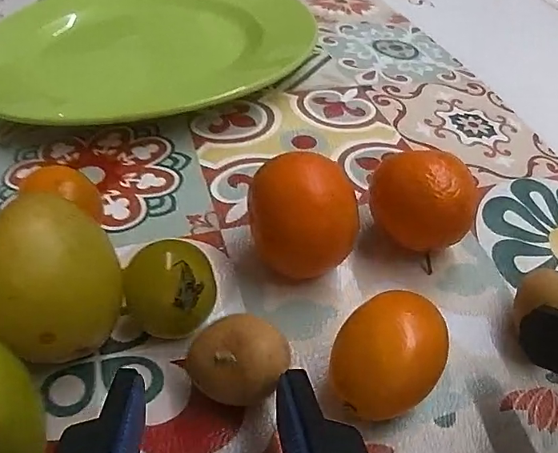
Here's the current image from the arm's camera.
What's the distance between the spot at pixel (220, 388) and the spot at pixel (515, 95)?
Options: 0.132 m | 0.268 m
0.268 m
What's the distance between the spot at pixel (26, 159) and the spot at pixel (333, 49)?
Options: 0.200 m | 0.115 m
0.200 m
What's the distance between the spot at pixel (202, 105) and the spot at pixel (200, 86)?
0.032 m.
